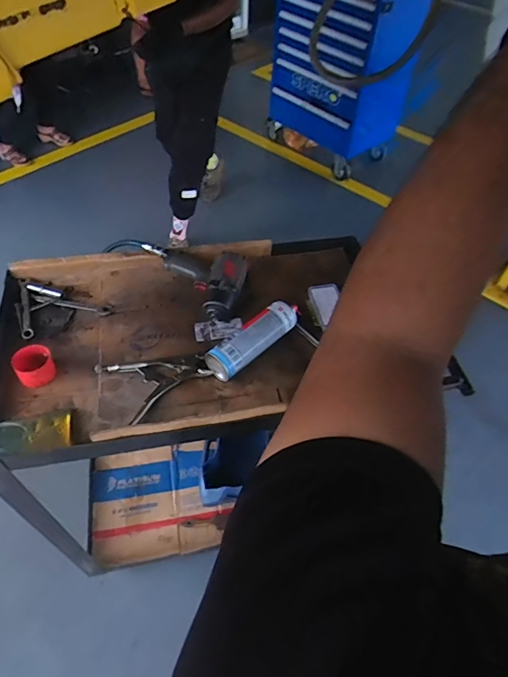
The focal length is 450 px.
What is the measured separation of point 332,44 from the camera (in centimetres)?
246.0

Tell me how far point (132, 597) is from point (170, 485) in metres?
0.356

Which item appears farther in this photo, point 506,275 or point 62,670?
point 506,275

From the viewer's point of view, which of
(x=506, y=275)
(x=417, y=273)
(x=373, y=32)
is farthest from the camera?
(x=506, y=275)

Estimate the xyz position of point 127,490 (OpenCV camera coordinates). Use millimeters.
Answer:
(-424, 510, 1503)

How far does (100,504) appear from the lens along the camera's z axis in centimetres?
145.3

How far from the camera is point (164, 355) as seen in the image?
90.4cm

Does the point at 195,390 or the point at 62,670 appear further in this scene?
the point at 62,670

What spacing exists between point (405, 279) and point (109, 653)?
1.558 meters

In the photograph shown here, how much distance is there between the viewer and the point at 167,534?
4.615ft

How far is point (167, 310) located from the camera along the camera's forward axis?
98.6cm

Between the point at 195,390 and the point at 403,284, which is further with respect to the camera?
the point at 195,390

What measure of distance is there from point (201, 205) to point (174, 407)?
209.9 cm

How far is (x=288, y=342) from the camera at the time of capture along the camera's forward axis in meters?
0.950

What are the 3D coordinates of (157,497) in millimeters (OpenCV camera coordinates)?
(-318, 526, 1487)

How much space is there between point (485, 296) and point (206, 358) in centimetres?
222.9

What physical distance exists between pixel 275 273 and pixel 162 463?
0.849 meters

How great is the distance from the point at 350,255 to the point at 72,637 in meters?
1.380

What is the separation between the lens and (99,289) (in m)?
1.024

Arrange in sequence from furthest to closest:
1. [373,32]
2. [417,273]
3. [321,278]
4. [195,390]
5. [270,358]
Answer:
[373,32] → [321,278] → [270,358] → [195,390] → [417,273]

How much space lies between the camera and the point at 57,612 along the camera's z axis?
137.5 centimetres

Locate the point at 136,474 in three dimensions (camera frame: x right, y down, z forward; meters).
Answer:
(-0.402, 0.464, 1.538)

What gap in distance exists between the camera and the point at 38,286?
98.3cm
